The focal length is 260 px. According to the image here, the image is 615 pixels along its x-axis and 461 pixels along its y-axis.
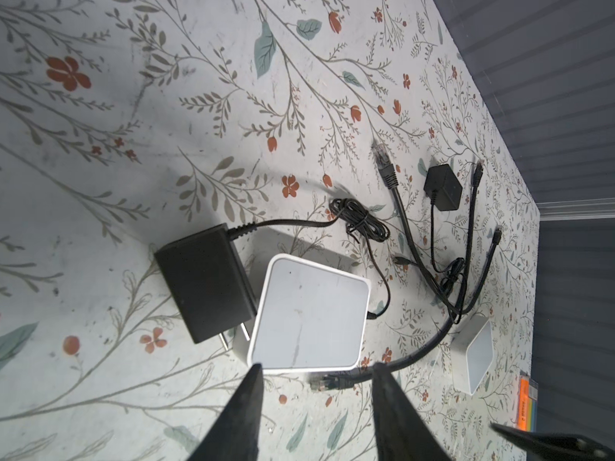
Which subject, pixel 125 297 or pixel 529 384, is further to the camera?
pixel 529 384

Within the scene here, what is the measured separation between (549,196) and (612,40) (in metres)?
0.460

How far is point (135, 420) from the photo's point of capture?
13.8 centimetres

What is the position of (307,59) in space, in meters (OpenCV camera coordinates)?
(0.001, -0.131, 0.212)

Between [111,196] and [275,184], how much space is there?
0.316 feet

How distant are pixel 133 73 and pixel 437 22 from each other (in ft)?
1.304

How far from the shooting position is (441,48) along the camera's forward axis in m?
0.359

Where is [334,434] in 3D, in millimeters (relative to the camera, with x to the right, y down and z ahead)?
(24, 166, 224)

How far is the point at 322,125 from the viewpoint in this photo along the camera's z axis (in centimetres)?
22.0

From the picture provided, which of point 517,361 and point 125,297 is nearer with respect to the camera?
point 125,297

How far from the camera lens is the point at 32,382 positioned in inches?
4.58

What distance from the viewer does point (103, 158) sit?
5.20 inches

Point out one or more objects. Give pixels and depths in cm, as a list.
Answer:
- switch [309, 311]: 18.2 cm

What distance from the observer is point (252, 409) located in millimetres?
79

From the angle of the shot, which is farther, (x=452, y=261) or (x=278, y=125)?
(x=452, y=261)

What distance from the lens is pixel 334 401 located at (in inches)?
8.85

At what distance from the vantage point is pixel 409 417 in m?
0.068

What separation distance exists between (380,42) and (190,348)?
314 millimetres
